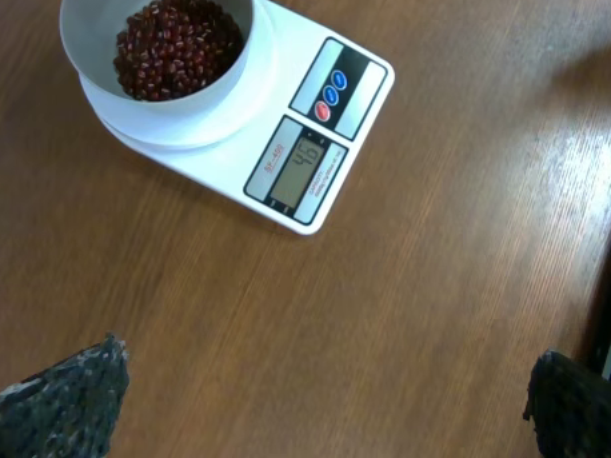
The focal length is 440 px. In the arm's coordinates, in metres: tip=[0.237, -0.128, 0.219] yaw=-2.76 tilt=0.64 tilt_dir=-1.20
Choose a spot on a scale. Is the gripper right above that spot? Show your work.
Scale: pixel (268, 148)
Where the gripper would land: (330, 322)
Error right in the picture ≈ -0.048 m
Error up in the picture ≈ 0.126 m
Picture right, in the arm's axes = (cos(yaw), sin(yaw)) = (cos(-2.76), sin(-2.76)) = (-0.928, -0.372)
Picture up, in the arm's axes = (-sin(yaw), cos(yaw)) = (0.372, -0.928)
Move = error right × picture right + error up × picture up = -0.048 × (-0.928, -0.372) + 0.126 × (0.372, -0.928) = (0.091, -0.099) m
Goal = tip + move = (0.237, -0.128) + (0.091, -0.099) = (0.328, -0.227) m
Distance to move = √(0.091² + (-0.099)²) = 0.134 m
Lined up (within 0.02 m)? 0.134 ≥ 0.02, so no
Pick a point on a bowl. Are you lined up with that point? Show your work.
Bowl: pixel (99, 6)
Where the gripper would land: (330, 322)
Error right in the picture ≈ -0.159 m
Error up in the picture ≈ 0.208 m
Picture right, in the arm's axes = (cos(yaw), sin(yaw)) = (cos(-2.76), sin(-2.76)) = (-0.928, -0.372)
Picture up, in the arm's axes = (-sin(yaw), cos(yaw)) = (0.372, -0.928)
Move = error right × picture right + error up × picture up = -0.159 × (-0.928, -0.372) + 0.208 × (0.372, -0.928) = (0.225, -0.134) m
Goal = tip + move = (0.237, -0.128) + (0.225, -0.134) = (0.462, -0.262) m
Distance to move = √(0.225² + (-0.134)²) = 0.262 m
Lined up (within 0.02 m)? 0.262 ≥ 0.02, so no
